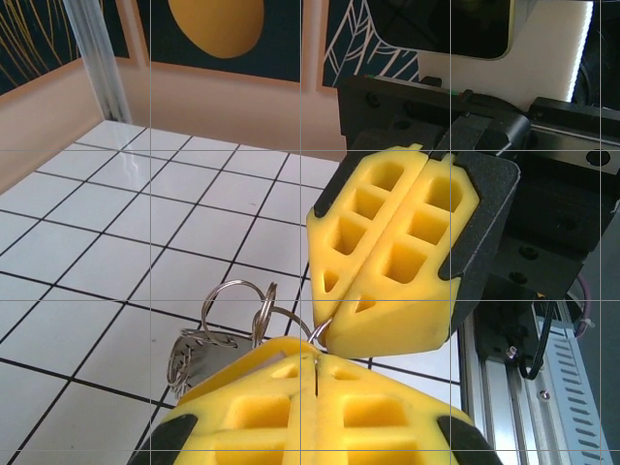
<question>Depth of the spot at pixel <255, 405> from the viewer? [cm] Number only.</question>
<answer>7.2</answer>
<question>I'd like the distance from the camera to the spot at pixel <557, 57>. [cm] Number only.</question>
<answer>11.3</answer>
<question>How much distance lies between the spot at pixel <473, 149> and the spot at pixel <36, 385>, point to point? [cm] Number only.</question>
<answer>46.1</answer>
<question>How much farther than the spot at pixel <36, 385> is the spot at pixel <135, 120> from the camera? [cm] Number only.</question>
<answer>46.2</answer>
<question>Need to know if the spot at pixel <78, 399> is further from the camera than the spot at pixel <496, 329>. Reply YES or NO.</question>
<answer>NO</answer>
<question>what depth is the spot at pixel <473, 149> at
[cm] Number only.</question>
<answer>11.3</answer>
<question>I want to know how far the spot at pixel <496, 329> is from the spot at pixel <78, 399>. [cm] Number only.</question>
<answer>46.2</answer>
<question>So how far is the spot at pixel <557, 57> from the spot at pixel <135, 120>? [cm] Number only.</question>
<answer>89.0</answer>
